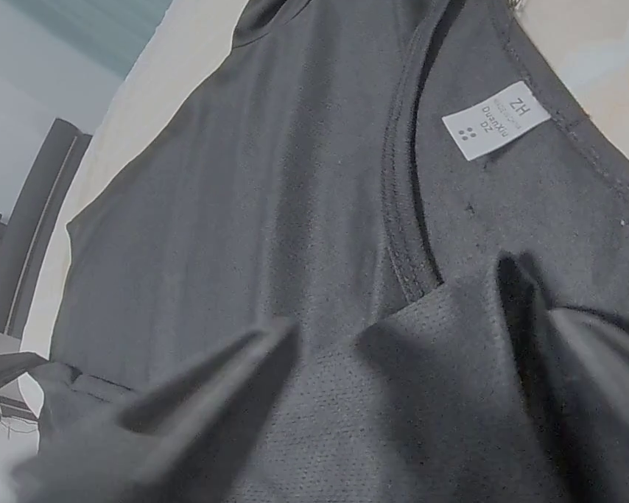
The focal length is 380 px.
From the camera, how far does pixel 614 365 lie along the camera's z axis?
65 millimetres

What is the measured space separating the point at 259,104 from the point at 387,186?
0.14 metres

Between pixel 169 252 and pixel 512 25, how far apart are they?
0.831ft

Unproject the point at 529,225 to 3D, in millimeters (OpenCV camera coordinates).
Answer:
(60, -5, 98)

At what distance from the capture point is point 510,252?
0.10 metres

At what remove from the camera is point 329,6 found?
0.22m

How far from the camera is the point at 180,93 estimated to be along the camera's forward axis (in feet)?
1.44

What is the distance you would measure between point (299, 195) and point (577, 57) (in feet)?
0.42

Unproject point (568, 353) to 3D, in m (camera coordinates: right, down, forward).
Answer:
(0.055, 0.027, 0.077)

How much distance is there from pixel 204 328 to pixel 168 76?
489 millimetres

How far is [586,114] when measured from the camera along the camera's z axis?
0.09 meters

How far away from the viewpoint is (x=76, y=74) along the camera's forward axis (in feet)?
7.44

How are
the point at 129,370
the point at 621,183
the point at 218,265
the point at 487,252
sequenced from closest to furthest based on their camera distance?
the point at 621,183 < the point at 487,252 < the point at 218,265 < the point at 129,370

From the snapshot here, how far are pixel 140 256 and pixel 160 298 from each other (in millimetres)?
72

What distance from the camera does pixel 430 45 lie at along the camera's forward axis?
0.15m

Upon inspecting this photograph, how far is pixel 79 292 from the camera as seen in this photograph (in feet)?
1.47

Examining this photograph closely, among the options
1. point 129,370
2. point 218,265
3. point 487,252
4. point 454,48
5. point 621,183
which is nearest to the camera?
point 621,183

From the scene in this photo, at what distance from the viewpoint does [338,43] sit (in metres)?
0.20

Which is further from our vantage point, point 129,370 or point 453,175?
point 129,370

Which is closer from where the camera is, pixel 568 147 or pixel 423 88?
pixel 568 147

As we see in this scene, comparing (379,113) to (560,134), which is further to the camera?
(379,113)

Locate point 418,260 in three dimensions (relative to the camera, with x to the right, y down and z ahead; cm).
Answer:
(3.2, 0.4, 11.9)
